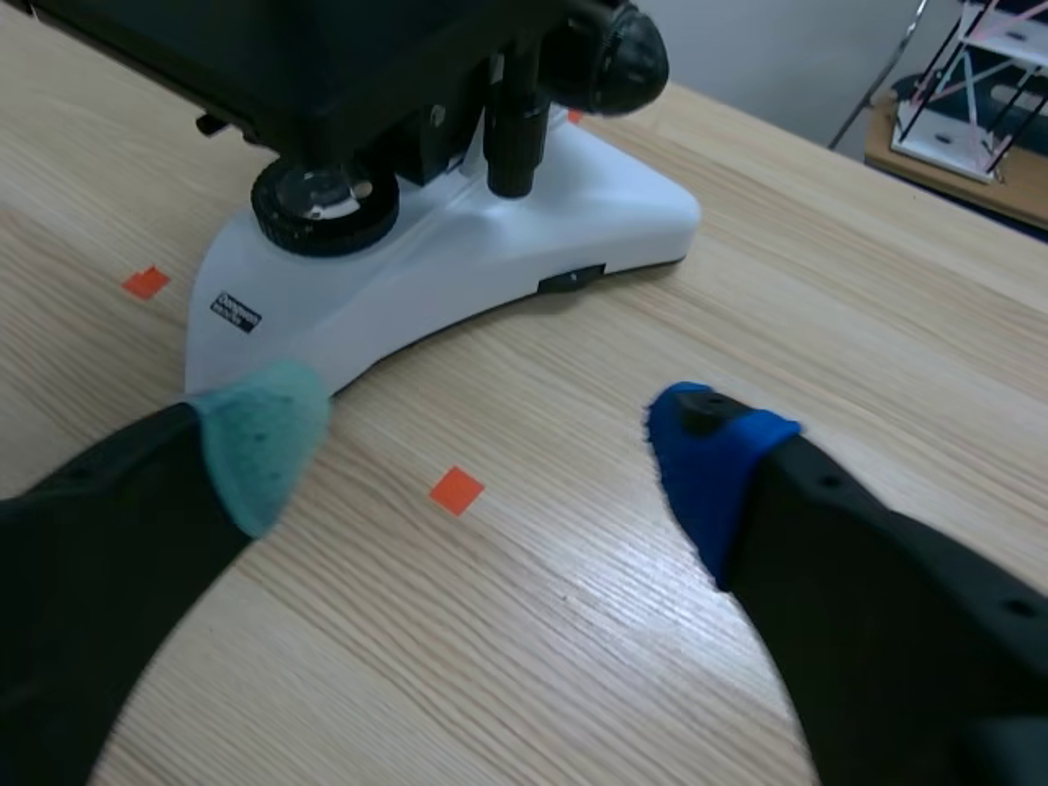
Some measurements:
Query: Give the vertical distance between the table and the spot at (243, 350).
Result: Its height is 5.2 cm.
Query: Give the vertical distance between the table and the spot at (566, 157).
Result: It's 6.1 cm up.
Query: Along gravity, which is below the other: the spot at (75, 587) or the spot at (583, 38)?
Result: It's the spot at (583, 38).
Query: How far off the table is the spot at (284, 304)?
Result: It's 6.3 cm up.
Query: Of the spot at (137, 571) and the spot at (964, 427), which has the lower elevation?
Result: It's the spot at (964, 427).
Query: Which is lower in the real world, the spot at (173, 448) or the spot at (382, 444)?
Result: It's the spot at (382, 444).
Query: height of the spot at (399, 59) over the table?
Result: Its height is 18.6 cm.
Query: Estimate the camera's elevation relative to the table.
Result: It's 28.7 cm up.
